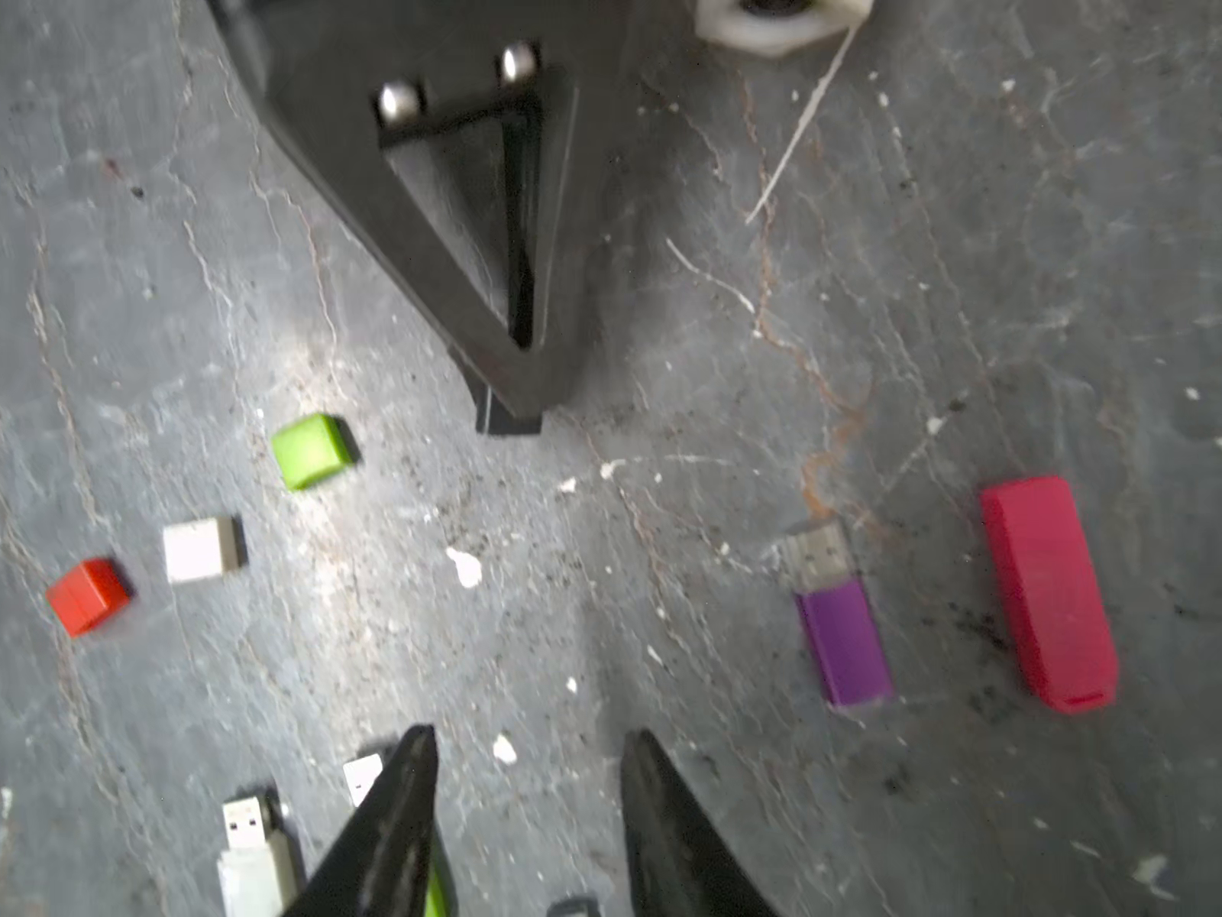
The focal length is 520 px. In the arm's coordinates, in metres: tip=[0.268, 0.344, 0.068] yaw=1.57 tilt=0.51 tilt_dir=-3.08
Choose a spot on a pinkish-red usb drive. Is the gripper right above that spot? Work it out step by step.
Pinkish-red usb drive: pixel (1049, 590)
Where the gripper would land: (549, 651)
Error right in the image ≈ 0.135 m
Error up in the image ≈ 0.021 m
Image right, in the arm's axes = (cos(yaw), sin(yaw)) = (cos(1.57), sin(1.57)) = (0.001, 1.000)
Image up, in the arm's axes = (-sin(yaw), cos(yaw)) = (-1.000, 0.001)
Move = error right · image right + error up · image up = 0.135 · (0.001, 1.000) + 0.021 · (-1.000, 0.001) = (-0.021, 0.135) m
Goal = tip + move = (0.268, 0.344) + (-0.021, 0.135) = (0.247, 0.479) m
Distance to move = √((-0.021)² + 0.135²) = 0.137 m
Lined up (within 0.02 m)? 0.137 ≥ 0.02, so no
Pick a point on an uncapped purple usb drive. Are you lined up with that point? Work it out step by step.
Uncapped purple usb drive: pixel (839, 628)
Where the gripper would land: (549, 651)
Error right in the image ≈ 0.080 m
Error up in the image ≈ 0.010 m
Image right, in the arm's axes = (cos(yaw), sin(yaw)) = (cos(1.57), sin(1.57)) = (0.001, 1.000)
Image up, in the arm's axes = (-sin(yaw), cos(yaw)) = (-1.000, 0.001)
Move = error right · image right + error up · image up = 0.080 · (0.001, 1.000) + 0.010 · (-1.000, 0.001) = (-0.010, 0.080) m
Goal = tip + move = (0.268, 0.344) + (-0.010, 0.080) = (0.258, 0.424) m
Distance to move = √((-0.010)² + 0.080²) = 0.081 m
Lined up (within 0.02 m)? 0.081 ≥ 0.02, so no
